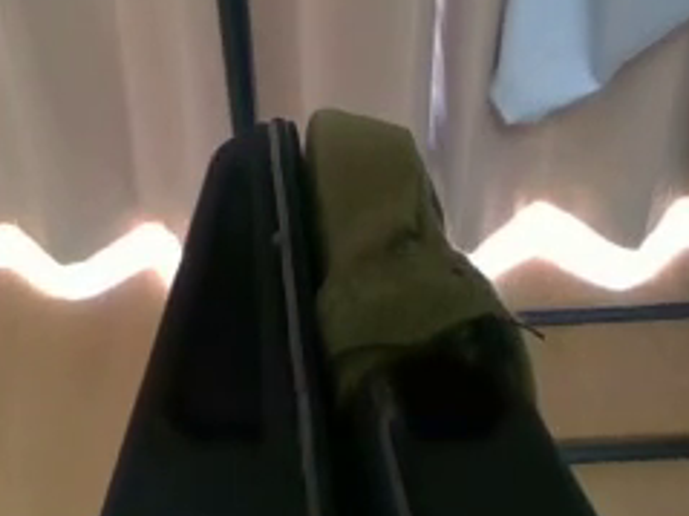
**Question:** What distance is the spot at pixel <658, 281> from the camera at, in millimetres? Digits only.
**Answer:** 1071

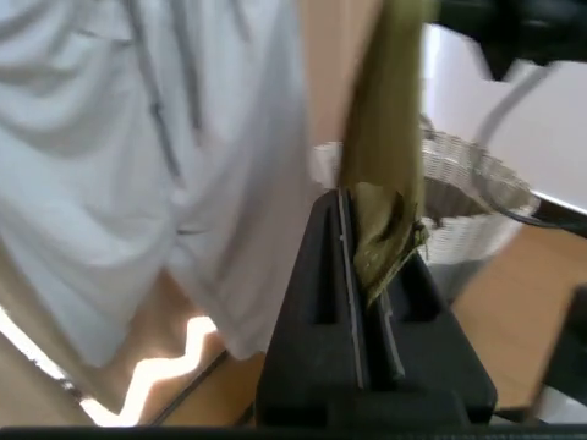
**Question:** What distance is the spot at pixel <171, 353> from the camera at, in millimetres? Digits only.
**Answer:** 1040

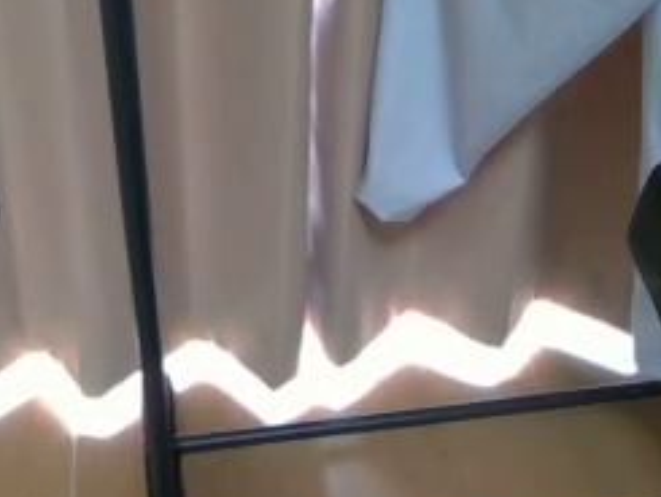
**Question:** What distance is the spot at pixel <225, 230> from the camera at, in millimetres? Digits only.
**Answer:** 936

